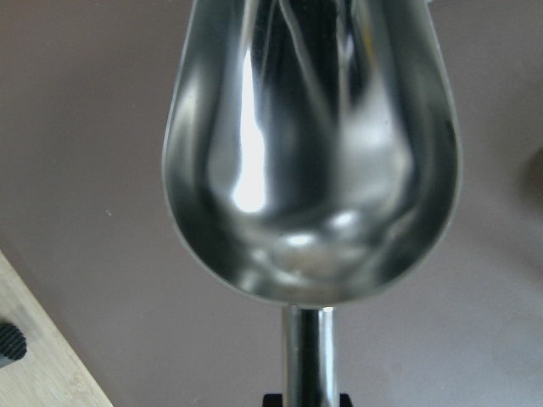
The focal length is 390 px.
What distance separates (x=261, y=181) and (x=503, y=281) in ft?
1.149

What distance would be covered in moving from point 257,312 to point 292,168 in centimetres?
24.3

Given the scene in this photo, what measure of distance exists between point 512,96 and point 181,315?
1.204ft

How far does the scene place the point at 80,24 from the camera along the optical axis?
310mm

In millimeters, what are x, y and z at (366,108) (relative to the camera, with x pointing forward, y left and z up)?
(156, -38, 37)

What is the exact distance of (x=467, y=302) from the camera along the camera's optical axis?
38.5cm

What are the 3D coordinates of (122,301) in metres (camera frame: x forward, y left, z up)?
(0.338, 0.129, -0.086)

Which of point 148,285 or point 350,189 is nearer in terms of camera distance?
point 350,189

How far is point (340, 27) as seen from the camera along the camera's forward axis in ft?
0.507

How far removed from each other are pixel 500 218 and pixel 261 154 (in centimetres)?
32.8

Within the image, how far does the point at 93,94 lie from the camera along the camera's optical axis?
0.317m

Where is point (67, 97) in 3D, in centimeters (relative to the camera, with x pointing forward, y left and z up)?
(31.4, 16.5, 8.4)

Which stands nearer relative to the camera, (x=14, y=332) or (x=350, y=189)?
(x=350, y=189)

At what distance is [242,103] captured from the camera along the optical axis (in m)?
0.149

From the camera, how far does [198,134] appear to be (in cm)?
15.4

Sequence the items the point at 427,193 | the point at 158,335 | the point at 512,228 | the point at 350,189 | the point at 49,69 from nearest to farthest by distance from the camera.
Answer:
the point at 350,189, the point at 427,193, the point at 49,69, the point at 158,335, the point at 512,228

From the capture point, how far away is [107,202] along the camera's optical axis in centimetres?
32.7

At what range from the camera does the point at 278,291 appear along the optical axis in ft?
0.444

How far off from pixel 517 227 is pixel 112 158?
0.382 m

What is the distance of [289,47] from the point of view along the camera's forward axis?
0.481 ft

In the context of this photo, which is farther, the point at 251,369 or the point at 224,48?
the point at 251,369

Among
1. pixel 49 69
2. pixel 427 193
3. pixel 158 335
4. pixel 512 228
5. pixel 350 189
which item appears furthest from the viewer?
pixel 512 228

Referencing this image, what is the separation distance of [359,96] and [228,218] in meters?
0.071
